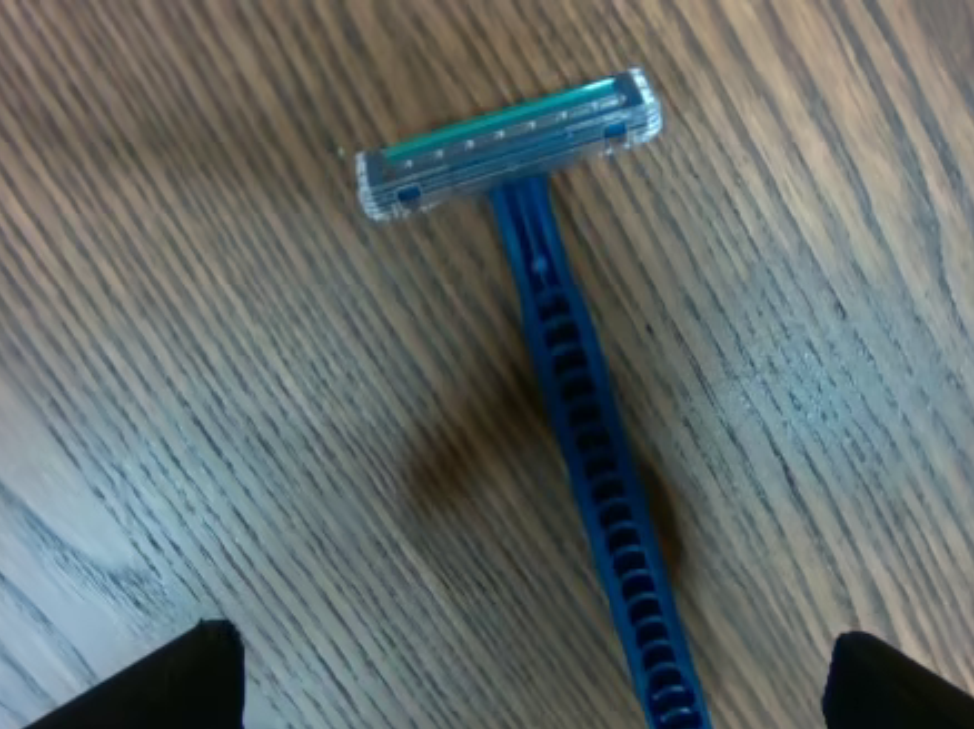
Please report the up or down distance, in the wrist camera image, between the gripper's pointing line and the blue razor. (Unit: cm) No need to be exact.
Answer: Up by 6 centimeters
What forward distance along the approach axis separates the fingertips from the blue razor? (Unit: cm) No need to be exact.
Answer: 4 centimeters
